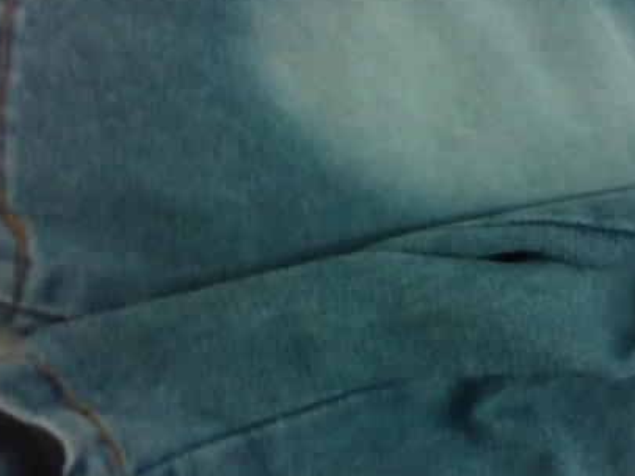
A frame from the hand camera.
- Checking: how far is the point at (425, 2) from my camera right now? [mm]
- Close to 307 millimetres.
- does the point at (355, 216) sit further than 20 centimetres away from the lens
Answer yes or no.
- Yes.
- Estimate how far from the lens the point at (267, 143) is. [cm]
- Looks like 26.5 centimetres.
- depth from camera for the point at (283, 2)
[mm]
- Close to 289 millimetres.
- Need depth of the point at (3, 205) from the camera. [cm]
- 23.4 centimetres or so.
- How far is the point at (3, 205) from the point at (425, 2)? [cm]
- Looks like 14.8 centimetres.
